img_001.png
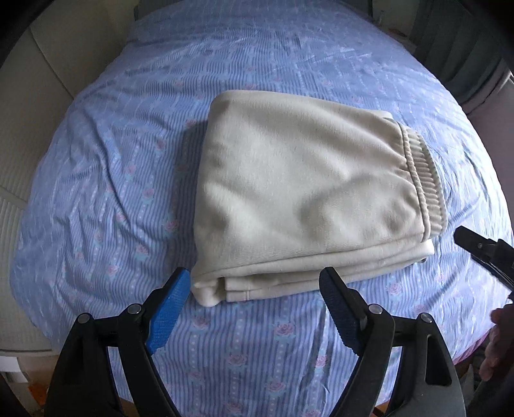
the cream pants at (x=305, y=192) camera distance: 203 mm
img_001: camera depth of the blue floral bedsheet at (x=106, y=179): 292 mm
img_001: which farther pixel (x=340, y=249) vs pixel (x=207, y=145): Pixel (x=207, y=145)
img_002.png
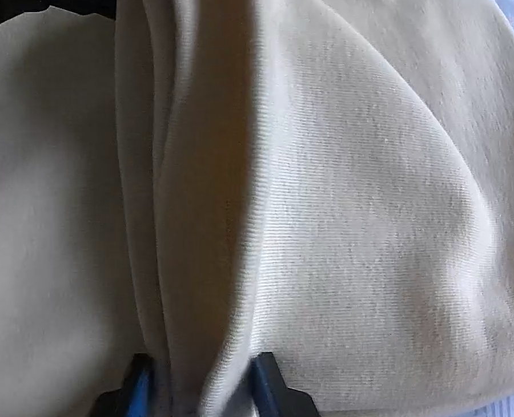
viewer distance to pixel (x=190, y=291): 102 mm
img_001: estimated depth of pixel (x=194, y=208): 257 mm
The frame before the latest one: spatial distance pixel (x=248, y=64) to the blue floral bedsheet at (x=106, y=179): 395 mm
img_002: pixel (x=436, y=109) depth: 154 mm
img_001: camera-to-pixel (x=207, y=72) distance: 356 mm
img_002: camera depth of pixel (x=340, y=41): 131 mm
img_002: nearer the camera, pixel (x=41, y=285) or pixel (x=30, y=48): Pixel (x=41, y=285)
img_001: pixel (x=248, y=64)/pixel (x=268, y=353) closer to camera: Pixel (x=268, y=353)
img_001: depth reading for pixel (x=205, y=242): 190 mm
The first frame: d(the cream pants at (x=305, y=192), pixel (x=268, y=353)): 196 mm
